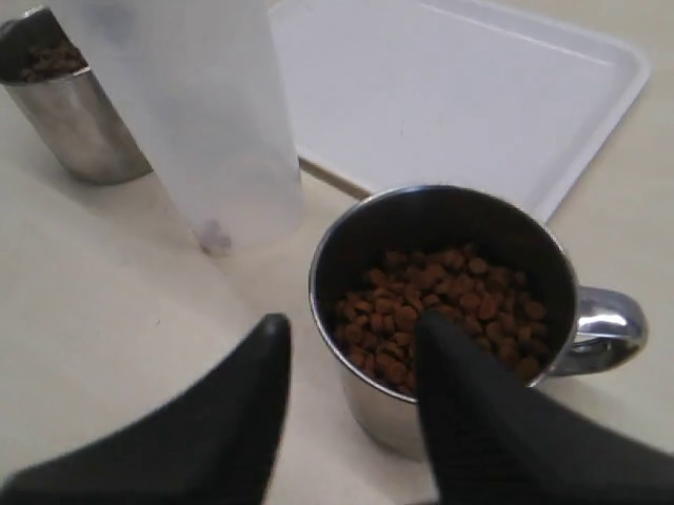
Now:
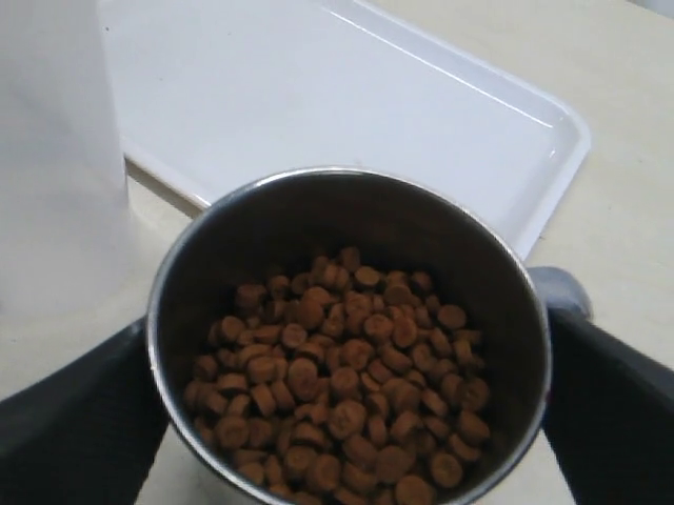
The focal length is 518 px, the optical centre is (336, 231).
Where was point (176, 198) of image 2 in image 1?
[325, 177]
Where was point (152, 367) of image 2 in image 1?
moved
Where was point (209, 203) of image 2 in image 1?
[347, 177]
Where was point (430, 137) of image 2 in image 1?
[505, 96]
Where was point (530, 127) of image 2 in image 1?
[593, 70]
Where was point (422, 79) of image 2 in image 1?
[494, 51]
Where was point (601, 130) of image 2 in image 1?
[662, 59]
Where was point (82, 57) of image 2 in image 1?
[274, 98]
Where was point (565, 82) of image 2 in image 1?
[625, 23]
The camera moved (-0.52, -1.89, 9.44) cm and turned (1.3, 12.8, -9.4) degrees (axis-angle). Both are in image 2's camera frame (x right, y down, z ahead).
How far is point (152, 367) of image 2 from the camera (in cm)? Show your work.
Same point in image 1: it moved, so can't triangulate
Estimated depth: about 9.8 cm
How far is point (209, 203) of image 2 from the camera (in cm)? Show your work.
Same point in image 1: (347, 177)
Lens distortion: small
Without the rotation = (347, 177) rotated by (-1.3, -12.8, 9.4) degrees = (238, 181)
Shift in x = 238 - 209 = 29 px
Pixels from centre = 238 - 336 = -98 px
Depth = (focal length * move right - pixels from centre * move ahead) / shift = (518 * (-0.52) - (-98) * 9.44) / 29 = (-269.36 - (-925.12)) / 29 = 655.76 / 29 = 22.6 cm
